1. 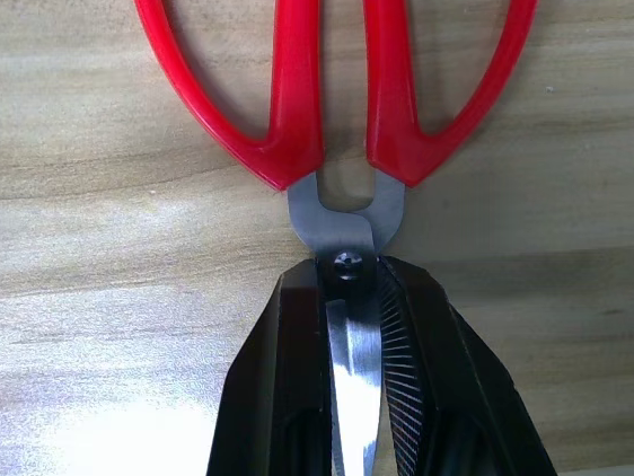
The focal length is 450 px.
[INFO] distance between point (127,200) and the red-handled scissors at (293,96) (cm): 4.6
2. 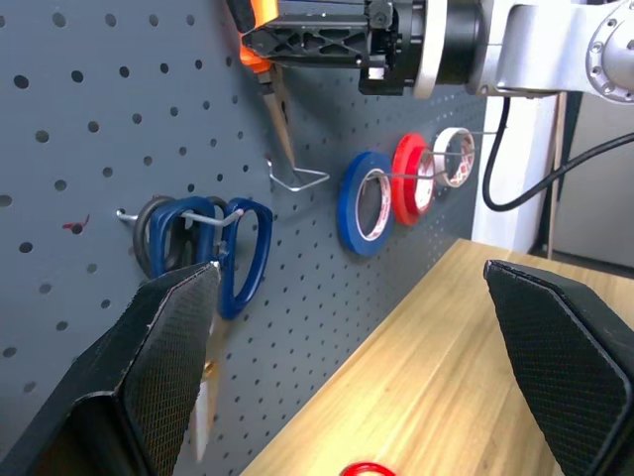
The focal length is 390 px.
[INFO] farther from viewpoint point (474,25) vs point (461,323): point (461,323)
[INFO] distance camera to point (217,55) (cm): 24.8
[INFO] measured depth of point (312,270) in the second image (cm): 37.6
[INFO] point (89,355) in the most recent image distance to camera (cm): 6.4
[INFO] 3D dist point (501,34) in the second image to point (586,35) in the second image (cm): 4.2
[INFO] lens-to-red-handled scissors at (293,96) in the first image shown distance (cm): 9.8
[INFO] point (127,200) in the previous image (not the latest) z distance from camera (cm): 10.4
